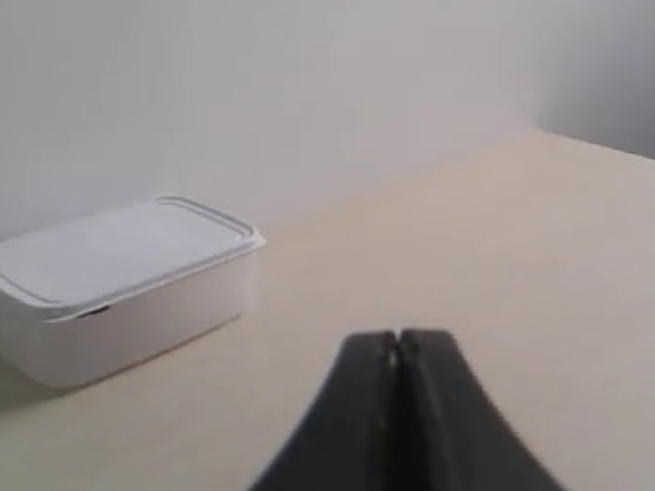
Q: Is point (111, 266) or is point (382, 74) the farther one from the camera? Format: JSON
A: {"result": "point (382, 74)"}
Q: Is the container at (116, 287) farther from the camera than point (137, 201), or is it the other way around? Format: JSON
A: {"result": "point (137, 201)"}
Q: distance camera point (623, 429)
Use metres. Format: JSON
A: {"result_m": 0.581}
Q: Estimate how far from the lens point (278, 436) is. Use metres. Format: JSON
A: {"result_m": 0.585}
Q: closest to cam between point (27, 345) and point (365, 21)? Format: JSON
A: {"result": "point (27, 345)"}
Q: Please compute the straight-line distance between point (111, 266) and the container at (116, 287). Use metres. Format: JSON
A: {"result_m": 0.032}
